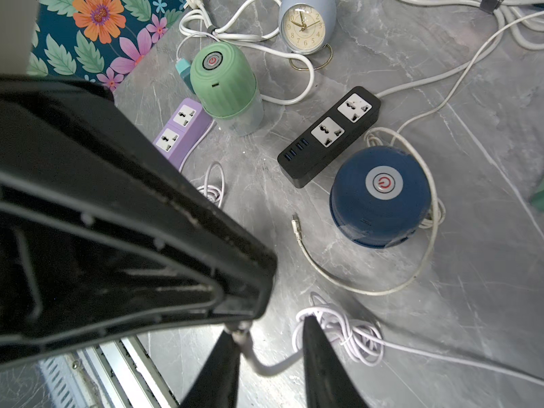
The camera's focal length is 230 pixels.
Operator: In an unmirrored copy of the camera image, which side of the black power strip would the mint green grinder appear on: left or right?
Robot: Left.
Operator: When the mint green grinder is pulled away from the black power strip, which side of the mint green grinder goes first, left or right?
Robot: Left.
